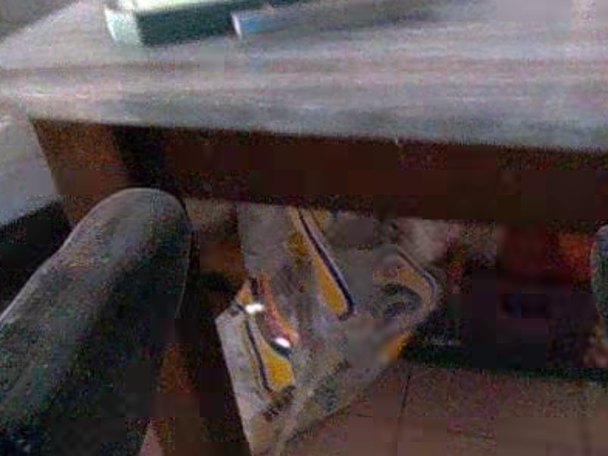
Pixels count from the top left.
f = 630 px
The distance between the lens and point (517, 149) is 30.4 centimetres.
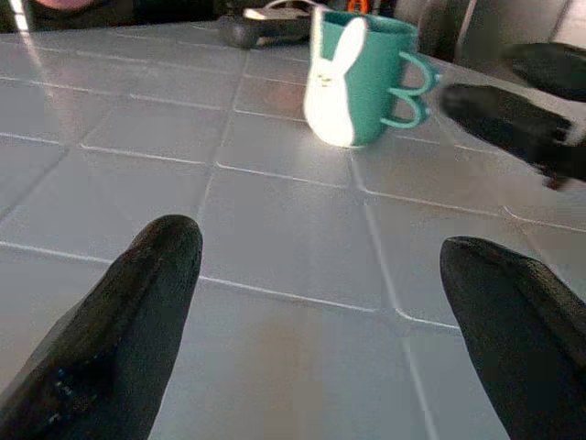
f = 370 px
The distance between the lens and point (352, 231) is 22.6 centimetres.
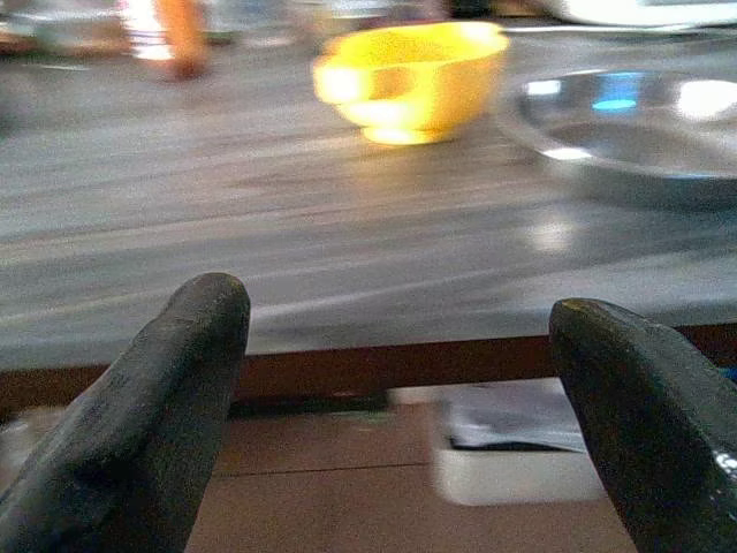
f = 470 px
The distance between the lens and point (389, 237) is 21.6 centimetres.
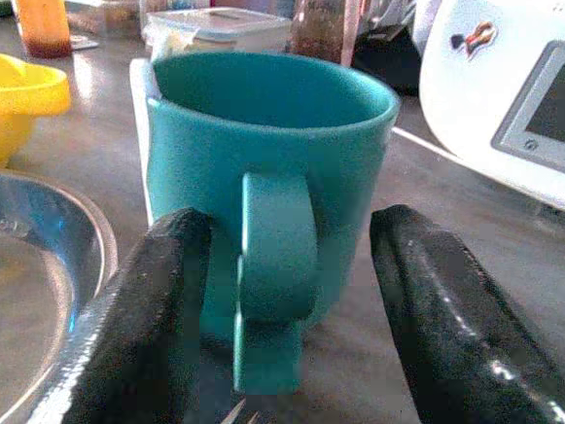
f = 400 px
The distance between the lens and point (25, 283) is 15.1 centimetres.
